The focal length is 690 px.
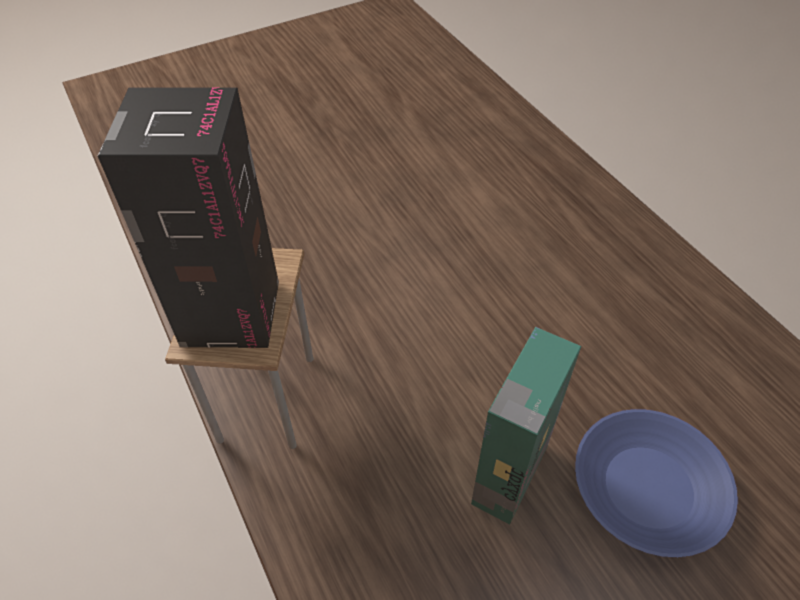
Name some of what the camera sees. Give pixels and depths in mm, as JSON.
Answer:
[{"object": "plate", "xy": [656, 483], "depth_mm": 659}]

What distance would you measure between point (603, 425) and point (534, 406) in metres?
0.193

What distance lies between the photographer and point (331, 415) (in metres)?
0.713

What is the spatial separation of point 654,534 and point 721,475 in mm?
89

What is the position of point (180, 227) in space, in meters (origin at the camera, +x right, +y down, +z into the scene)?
(-0.147, -0.049, 0.462)

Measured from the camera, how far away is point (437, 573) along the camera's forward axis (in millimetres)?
611

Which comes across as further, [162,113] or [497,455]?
[497,455]

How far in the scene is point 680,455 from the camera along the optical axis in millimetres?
674

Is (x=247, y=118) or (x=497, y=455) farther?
(x=247, y=118)

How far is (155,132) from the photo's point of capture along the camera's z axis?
0.430m

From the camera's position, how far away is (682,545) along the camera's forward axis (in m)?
0.608

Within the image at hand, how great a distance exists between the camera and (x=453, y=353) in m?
0.762

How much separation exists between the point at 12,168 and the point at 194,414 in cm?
102.8

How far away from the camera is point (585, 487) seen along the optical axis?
0.640m

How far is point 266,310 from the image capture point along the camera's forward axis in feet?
1.837

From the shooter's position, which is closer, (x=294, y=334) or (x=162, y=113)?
(x=162, y=113)

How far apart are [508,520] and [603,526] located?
0.084 m

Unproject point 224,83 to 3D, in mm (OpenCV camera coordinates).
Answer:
(-279, -344, 1096)
